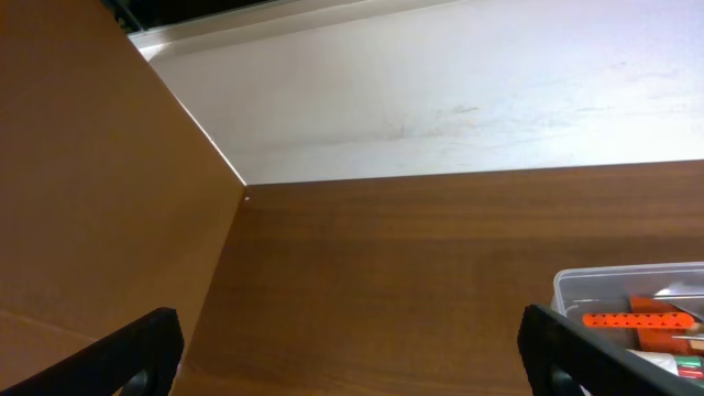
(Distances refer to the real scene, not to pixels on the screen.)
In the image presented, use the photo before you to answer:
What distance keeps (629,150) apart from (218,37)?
72.1cm

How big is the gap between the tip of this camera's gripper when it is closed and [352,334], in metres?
0.56

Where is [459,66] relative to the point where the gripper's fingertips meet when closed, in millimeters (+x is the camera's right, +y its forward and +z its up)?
(158, 437, 232)

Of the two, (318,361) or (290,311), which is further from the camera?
(290,311)

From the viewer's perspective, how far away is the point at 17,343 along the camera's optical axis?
44.0 centimetres

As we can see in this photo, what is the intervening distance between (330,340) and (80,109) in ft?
1.74

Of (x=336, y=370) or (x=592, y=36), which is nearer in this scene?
(x=592, y=36)

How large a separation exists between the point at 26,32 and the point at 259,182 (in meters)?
0.48

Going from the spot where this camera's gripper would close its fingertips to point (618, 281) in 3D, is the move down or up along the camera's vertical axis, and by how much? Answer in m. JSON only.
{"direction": "down", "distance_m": 0.078}

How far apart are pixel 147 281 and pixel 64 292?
13.4cm

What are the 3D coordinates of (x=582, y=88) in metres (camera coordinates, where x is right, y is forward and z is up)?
(0.345, 0.534, 0.167)

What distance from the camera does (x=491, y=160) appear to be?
2.274 ft

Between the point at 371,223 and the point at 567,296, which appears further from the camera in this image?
the point at 371,223

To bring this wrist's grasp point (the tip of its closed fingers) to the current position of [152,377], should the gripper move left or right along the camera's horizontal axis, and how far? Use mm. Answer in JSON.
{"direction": "left", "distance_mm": 46}

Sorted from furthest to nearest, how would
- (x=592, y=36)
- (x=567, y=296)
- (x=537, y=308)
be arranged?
(x=567, y=296)
(x=592, y=36)
(x=537, y=308)

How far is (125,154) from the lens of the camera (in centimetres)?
58.3

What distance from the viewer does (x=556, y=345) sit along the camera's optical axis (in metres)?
0.08

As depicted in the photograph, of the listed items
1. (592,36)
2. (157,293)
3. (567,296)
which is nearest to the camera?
(592,36)

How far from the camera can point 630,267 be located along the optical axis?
46.1 centimetres

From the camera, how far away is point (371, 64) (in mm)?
552

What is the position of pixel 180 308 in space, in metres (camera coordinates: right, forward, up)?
(-0.333, 0.683, -0.211)

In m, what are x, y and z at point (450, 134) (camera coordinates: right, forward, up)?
(0.176, 0.652, 0.117)

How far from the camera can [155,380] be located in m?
0.08

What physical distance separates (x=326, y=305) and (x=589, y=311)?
422mm

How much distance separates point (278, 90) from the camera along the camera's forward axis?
2.039 ft

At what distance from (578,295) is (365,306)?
1.092 feet

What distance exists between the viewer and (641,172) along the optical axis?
62.9 centimetres
